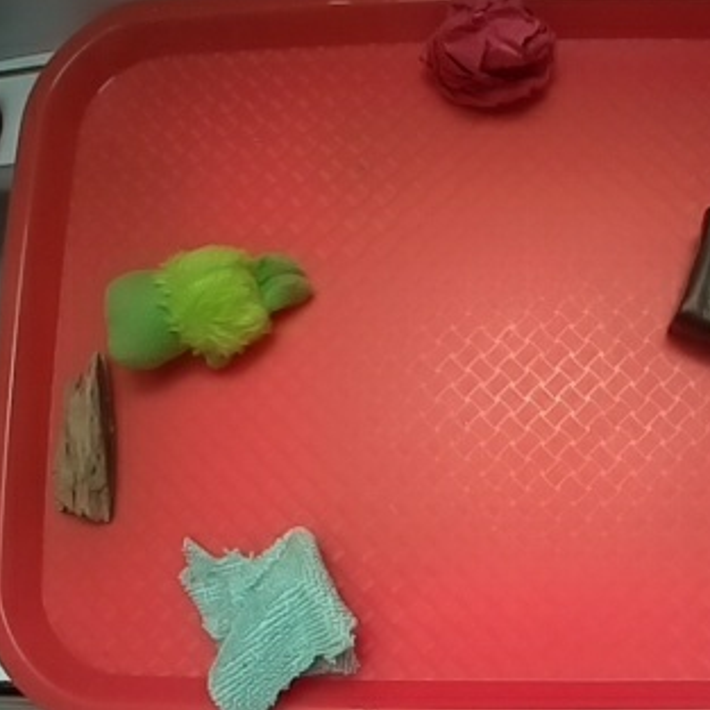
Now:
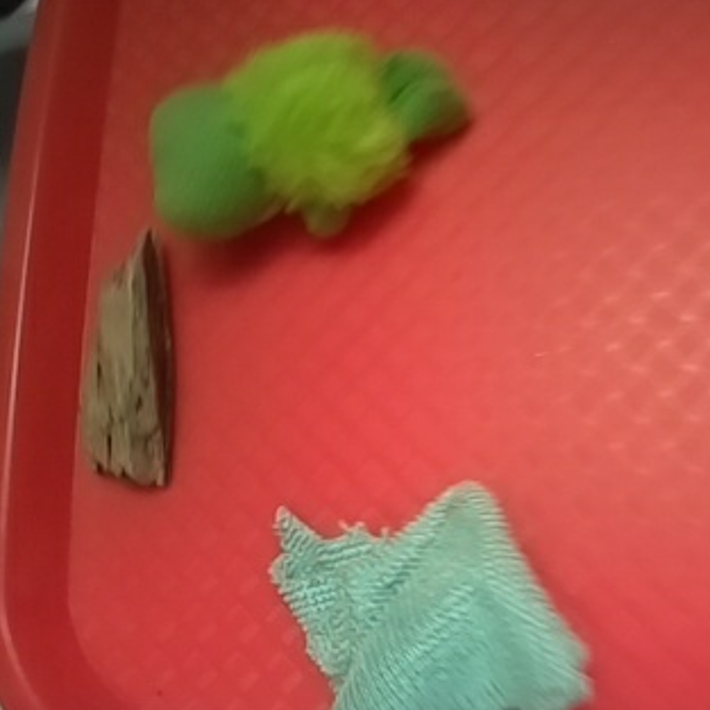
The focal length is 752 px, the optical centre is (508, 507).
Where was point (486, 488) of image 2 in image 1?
[309, 531]
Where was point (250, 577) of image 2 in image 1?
[166, 580]
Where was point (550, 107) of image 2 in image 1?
[360, 291]
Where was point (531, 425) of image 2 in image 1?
[342, 491]
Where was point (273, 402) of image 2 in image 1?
[180, 470]
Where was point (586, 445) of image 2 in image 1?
[375, 504]
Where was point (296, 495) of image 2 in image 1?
[196, 530]
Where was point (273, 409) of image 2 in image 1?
[180, 474]
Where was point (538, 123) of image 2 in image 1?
[353, 301]
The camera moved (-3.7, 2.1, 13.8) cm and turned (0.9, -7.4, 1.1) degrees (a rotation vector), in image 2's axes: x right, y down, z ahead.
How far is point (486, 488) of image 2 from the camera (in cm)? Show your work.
Match in image 1: (309, 531)
Lens distortion: small
Corrected for the turn = (309, 531) rotated by (-0.9, 7.4, -1.1) degrees = (411, 545)
Disparity in x = 411 - 486 = -75 px
Pixels from centre = 411 - 508 = -97 px
Depth = (focal length * move right - pixels from centre * move ahead) / disparity = (752 * (-3.7) - (-97) * 13.8) / (-75) = (-2782.4 - (-1338.6)) / (-75) = -1443.8 / (-75) = 19.3 cm
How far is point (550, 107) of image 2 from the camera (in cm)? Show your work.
Match in image 1: (360, 291)
Lens distortion: too large to triangulate
Depth by eye ≈ 20.9 cm
